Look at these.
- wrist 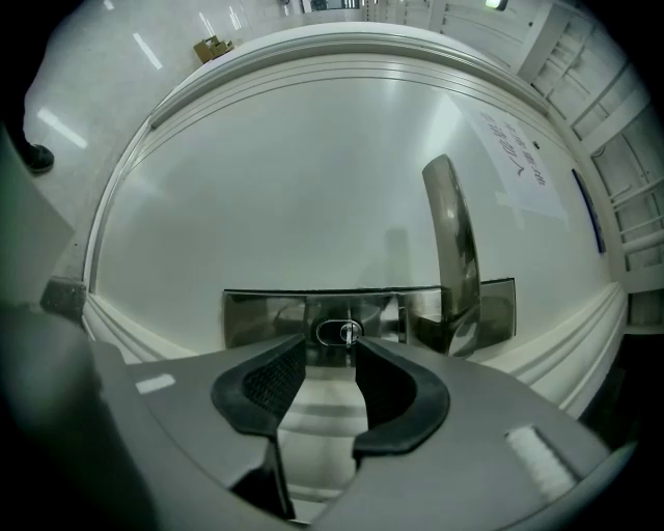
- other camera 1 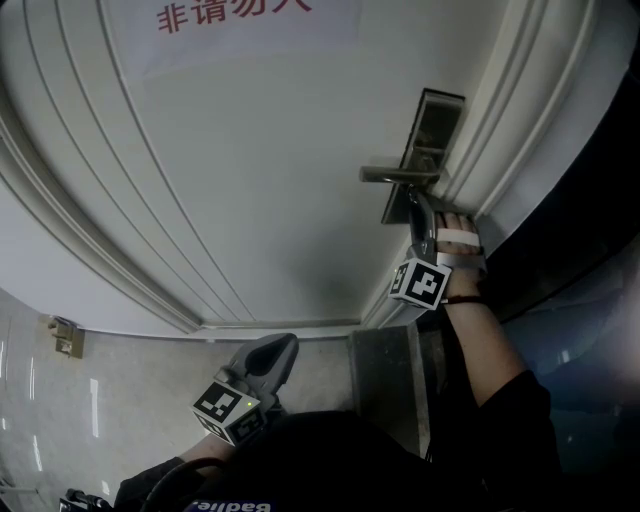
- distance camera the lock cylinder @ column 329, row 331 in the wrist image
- Close to 0.128m.
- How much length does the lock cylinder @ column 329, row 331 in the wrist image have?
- 0.040m end to end.
